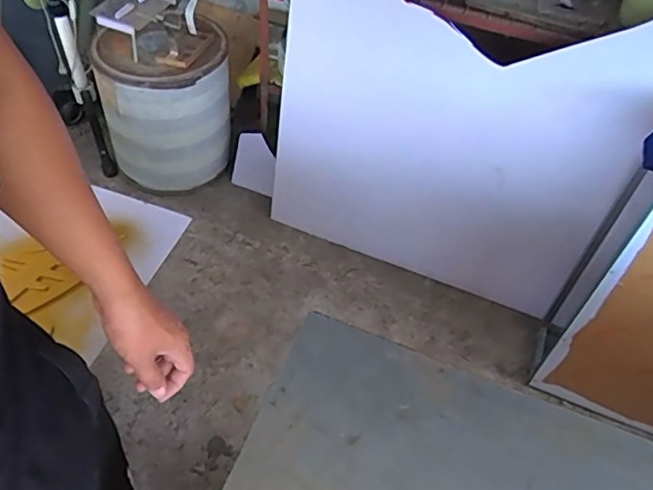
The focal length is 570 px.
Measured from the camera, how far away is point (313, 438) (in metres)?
0.639

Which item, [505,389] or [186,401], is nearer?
[505,389]

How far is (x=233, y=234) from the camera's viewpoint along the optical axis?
69.84 inches

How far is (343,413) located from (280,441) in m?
0.078

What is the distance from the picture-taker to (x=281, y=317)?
5.299ft

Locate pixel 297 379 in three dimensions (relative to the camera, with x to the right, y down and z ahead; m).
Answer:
(-0.035, 0.156, 0.679)

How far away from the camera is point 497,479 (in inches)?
24.82

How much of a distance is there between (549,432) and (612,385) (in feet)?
2.915

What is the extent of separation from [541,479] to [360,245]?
1.440m

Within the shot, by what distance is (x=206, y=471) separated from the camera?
1.342m

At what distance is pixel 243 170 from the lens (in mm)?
1898

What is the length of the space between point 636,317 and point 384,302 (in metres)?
0.628

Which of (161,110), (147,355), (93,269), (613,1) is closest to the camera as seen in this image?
(93,269)

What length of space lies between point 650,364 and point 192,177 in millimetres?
1375

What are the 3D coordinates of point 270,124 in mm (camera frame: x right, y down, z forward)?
(-182, -390, 1793)

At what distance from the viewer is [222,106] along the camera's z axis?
5.892 ft

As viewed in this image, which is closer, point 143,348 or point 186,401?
point 143,348

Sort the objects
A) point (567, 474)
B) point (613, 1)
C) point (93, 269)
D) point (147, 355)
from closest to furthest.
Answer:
point (93, 269)
point (147, 355)
point (567, 474)
point (613, 1)

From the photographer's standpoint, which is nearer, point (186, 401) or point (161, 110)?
point (186, 401)

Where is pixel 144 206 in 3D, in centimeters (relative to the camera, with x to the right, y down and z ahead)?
(-33.8, -7.2, 103.6)

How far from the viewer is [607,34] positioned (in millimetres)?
1180

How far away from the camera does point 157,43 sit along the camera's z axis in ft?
5.393

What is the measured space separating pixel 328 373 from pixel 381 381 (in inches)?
2.48
